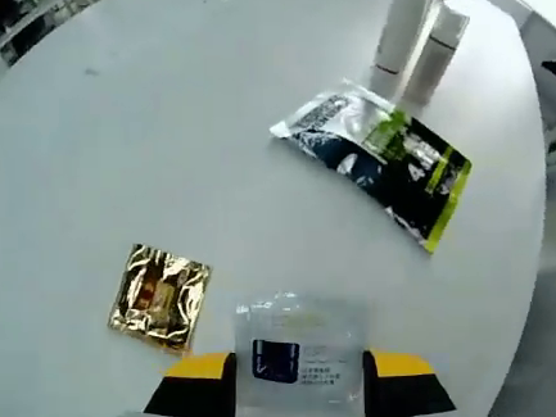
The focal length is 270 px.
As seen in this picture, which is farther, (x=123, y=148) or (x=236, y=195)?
(x=123, y=148)

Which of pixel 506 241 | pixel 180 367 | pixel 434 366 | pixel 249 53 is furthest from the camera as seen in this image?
pixel 249 53

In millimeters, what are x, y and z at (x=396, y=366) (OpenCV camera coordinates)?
(41, 55, 77)

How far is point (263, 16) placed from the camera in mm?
340

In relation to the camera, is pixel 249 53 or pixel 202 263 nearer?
pixel 202 263

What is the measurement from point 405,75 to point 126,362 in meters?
0.393

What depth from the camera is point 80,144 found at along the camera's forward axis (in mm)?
222

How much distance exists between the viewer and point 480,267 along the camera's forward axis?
0.563 ft

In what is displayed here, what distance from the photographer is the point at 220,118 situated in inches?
9.04

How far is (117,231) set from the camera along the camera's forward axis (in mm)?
180

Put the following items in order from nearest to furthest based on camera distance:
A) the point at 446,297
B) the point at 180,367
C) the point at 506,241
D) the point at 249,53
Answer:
the point at 180,367 → the point at 446,297 → the point at 506,241 → the point at 249,53

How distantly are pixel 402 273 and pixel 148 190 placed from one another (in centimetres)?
19.8

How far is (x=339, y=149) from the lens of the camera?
0.209m

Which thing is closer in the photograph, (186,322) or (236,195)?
(186,322)

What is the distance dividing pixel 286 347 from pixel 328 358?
0.84 inches

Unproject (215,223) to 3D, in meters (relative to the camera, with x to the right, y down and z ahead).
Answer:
(-0.043, 0.010, 0.184)

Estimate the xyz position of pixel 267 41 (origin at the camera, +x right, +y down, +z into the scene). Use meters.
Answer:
(-0.015, -0.212, 0.297)

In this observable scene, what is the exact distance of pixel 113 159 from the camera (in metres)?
0.211

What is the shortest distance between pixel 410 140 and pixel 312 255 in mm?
141

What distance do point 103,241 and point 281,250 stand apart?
137mm

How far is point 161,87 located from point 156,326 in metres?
0.236

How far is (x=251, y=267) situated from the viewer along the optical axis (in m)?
0.171

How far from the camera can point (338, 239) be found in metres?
0.180
